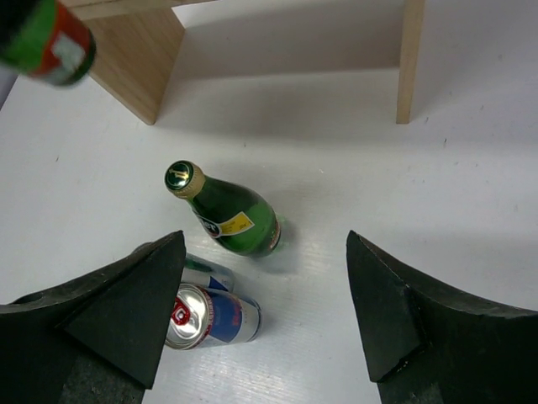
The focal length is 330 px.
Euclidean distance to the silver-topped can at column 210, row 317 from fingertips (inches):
6
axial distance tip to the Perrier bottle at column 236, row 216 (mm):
98
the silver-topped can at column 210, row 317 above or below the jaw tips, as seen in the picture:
below
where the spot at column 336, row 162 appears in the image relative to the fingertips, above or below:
above
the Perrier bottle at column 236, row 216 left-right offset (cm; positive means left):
3
